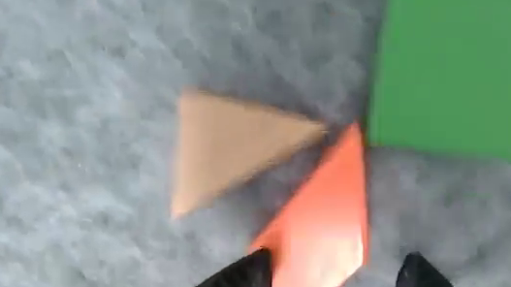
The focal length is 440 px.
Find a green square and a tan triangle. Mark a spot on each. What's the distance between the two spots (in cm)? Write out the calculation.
Green square: pixel (461, 67), depth ≈ 10.1 cm
Tan triangle: pixel (229, 145), depth ≈ 11.6 cm
Offset across the image ≈ 5.8 cm
Depth offset = 11.6 − 10.1 = 1.5 cm
Straight-line distance = √(offset across the image² + depth offset²) = √(5.8² + 1.5²) = 6.0 cm
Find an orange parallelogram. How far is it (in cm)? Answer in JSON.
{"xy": [315, 236], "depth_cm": 11.0}
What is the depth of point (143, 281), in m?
0.137
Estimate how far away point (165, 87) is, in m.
0.115
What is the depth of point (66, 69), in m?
0.116
